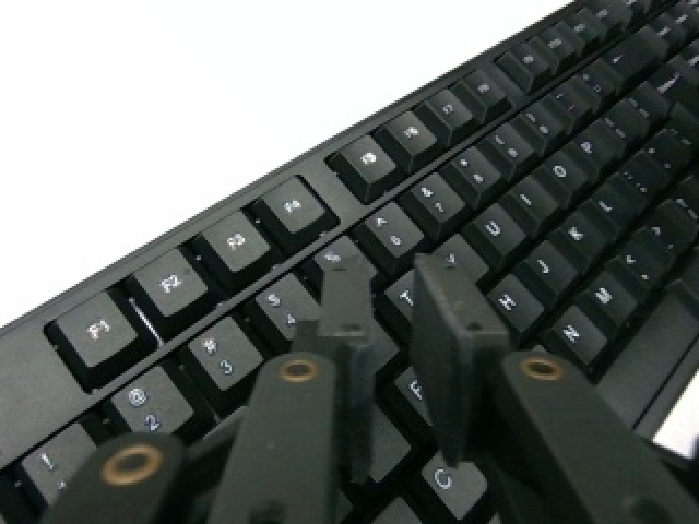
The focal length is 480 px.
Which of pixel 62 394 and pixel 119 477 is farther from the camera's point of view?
pixel 62 394

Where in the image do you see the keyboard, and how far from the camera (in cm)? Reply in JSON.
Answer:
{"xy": [547, 197], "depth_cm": 15.4}

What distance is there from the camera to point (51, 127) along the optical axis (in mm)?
150

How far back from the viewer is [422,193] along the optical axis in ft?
0.467

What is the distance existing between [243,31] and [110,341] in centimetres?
13.5

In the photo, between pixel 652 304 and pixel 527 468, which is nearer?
pixel 527 468

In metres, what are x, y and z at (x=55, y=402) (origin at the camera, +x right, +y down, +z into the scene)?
(-0.064, 0.031, 0.102)

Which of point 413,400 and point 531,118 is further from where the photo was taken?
point 531,118

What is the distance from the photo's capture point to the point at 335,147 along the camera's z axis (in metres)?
0.145

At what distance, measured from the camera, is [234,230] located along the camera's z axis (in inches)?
4.87

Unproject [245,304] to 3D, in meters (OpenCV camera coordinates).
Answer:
(-0.026, 0.011, 0.119)

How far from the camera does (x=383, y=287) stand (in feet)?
0.433

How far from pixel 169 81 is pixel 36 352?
105mm

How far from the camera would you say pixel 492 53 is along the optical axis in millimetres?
180

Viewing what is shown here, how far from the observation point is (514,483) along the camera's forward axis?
6.5 cm

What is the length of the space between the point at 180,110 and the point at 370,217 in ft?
0.266

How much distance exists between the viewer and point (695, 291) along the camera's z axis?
6.03 inches

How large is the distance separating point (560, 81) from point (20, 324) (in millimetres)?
193
